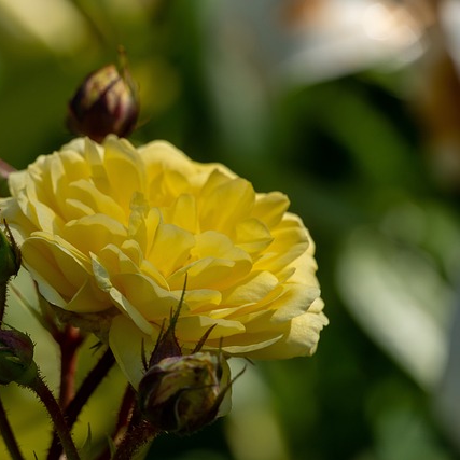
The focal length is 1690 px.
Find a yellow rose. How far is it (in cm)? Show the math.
Pixel: (164, 242)
Edge pixels: (12, 191), (325, 317)
Apparent size = √((325 - 12)² + (317 - 191)²) = 337 px
Real size ≈ 6.5 cm
Depth = focal length × real size / apparent size = 1690 × 6.5 / 337 = 32.6 cm
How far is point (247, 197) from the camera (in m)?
0.34
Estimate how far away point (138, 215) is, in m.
0.32
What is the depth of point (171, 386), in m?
0.30
